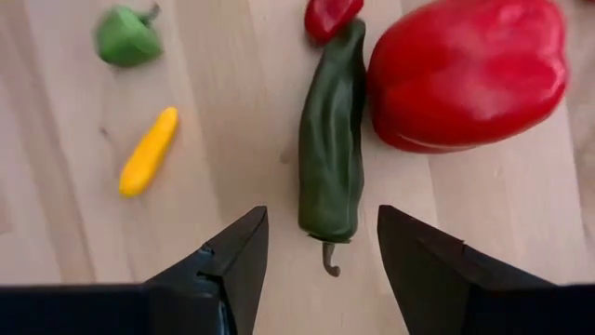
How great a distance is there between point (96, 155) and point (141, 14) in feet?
0.332

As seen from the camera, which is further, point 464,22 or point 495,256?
point 495,256

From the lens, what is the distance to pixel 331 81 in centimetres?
17.0

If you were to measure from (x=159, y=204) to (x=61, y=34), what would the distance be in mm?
133

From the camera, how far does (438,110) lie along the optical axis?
0.135 metres

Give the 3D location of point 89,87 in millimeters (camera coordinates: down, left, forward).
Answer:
(-55, 142, 206)

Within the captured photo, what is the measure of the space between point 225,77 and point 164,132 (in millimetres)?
54

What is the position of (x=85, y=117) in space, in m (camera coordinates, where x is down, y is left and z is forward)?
(-0.034, 0.146, 0.207)

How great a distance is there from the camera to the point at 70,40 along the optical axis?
0.204 m

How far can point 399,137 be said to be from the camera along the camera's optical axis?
6.17 inches

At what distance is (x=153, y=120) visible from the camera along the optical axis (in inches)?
8.06

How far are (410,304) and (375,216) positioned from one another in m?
0.118

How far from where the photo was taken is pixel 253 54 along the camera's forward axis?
20.0 cm

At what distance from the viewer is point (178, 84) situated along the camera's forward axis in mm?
203

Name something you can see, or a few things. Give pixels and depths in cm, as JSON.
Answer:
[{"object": "desk", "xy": [232, 121], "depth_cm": 20.3}, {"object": "dark green pepper", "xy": [330, 153], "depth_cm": 16.5}]

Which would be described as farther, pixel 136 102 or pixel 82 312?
pixel 136 102

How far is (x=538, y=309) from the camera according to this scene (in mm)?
45

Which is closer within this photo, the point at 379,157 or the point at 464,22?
the point at 464,22
